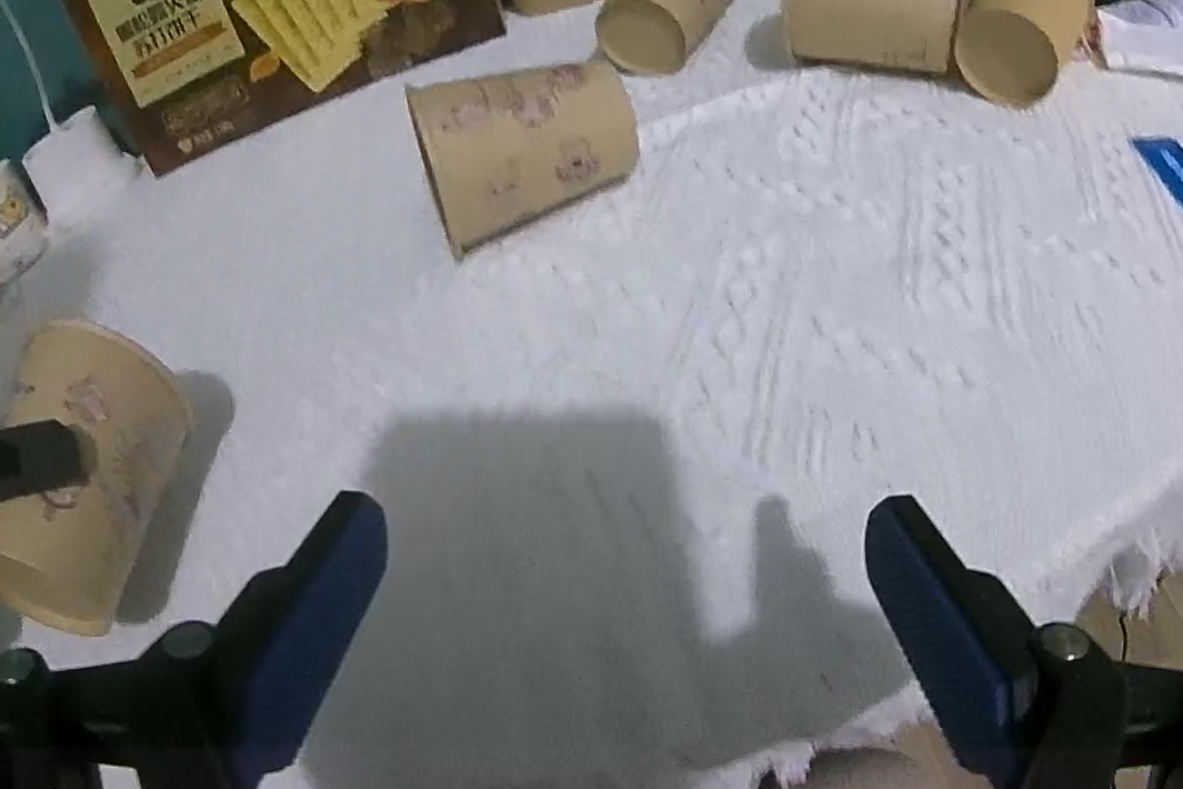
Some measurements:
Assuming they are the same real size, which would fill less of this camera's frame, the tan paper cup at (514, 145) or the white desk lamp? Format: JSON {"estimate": "the white desk lamp"}
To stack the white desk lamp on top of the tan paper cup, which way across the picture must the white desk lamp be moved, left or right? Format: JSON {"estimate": "right"}
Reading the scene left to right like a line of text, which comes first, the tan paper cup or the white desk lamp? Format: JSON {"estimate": "the white desk lamp"}
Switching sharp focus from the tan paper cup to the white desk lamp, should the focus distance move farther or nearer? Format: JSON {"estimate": "farther"}
